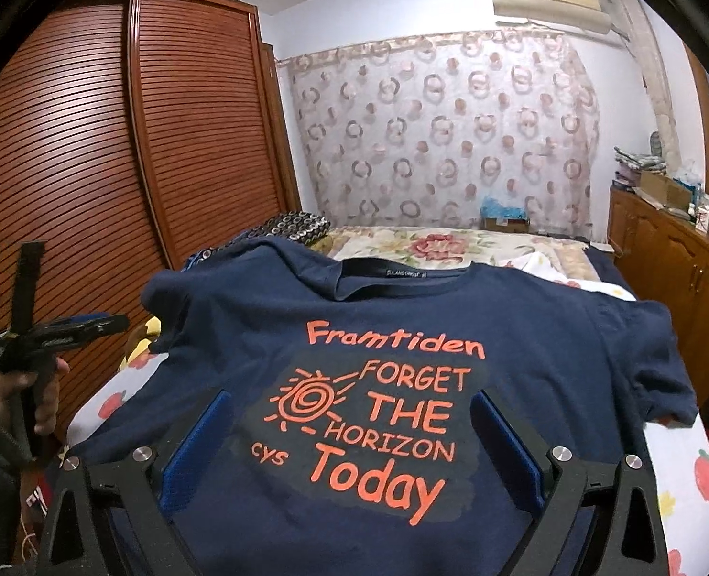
Range to pixel <235, 265>?
A: 37.9 cm
B: 9.5 cm
C: 4.8 cm
D: 19.0 cm

A

Estimate, in the real 3D scene, the distance from pixel <319, 210> to pixel <235, 265>.
A: 114.4 cm
B: 214.8 cm

B

How far from the camera would you say pixel <303, 323> is?
A: 103.5 cm
B: 59.6 cm
C: 34.3 cm

C

Report the depth value at pixel <356, 330>.
A: 6.9 cm
B: 15.0 cm
C: 32.8 cm

C

From where this photo was taken, how far away is pixel <401, 88>?
A: 87.6 cm
B: 123.4 cm
C: 62.2 cm
D: 173.8 cm

D

the depth at pixel <483, 73>?
A: 52.2 cm
B: 73.8 cm
C: 147.3 cm
D: 104.2 cm

C

Which lies at the greater depth: pixel <319, 210> or pixel <441, 356>?
A: pixel <441, 356>
B: pixel <319, 210>

B

how far between pixel <303, 323> and pixel <441, 356>
A: 10.3 cm
B: 16.4 cm
C: 25.9 cm

B

